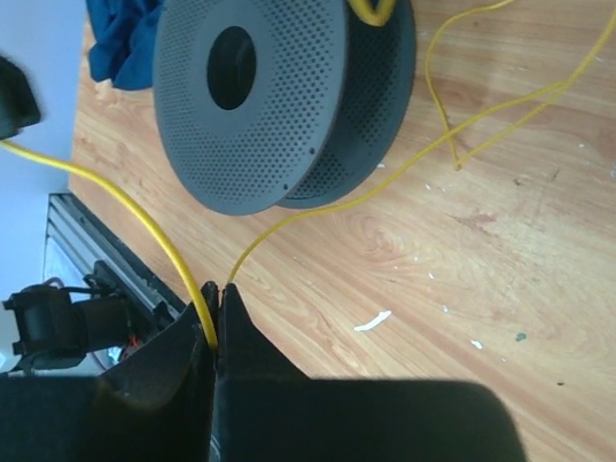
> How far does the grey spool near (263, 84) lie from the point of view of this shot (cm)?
30.7
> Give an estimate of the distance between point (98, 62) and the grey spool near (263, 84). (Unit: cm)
33.1
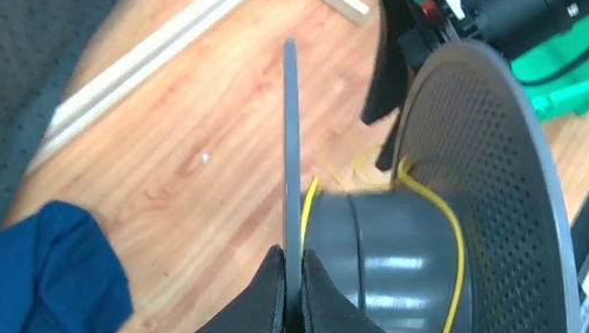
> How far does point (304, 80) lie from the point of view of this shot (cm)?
59.9
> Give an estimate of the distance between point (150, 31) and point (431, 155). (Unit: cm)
49.7
